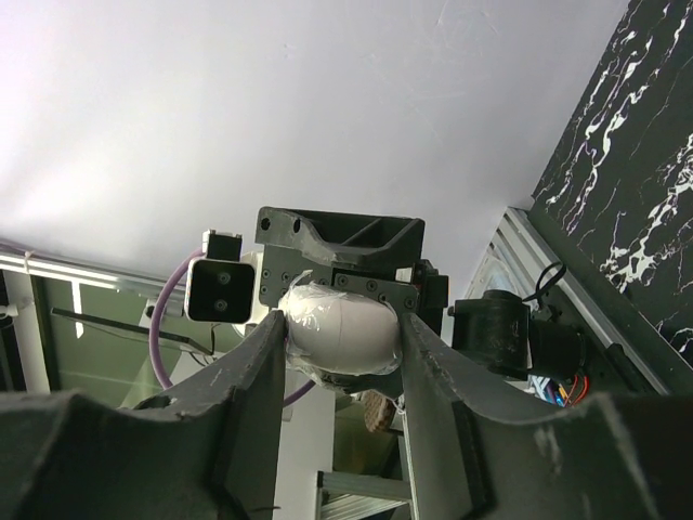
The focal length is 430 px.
Question: Quick one: depth of the point at [123, 361]?
Answer: 304.0 cm

Question: At what distance from the camera does the point at [642, 210] appear?
Answer: 43.3 cm

Question: What's farther from the viewpoint: the point at [471, 284] or the point at [596, 17]?
Answer: the point at [471, 284]

Question: Along the viewing direction, how far away is the point at [473, 411]?
Answer: 6.4 cm

Question: what depth is the point at [238, 302] at
Answer: 28.0 cm

Question: Length of the straight line joining the point at [471, 284] and the point at [364, 444]?
Answer: 247.4 cm

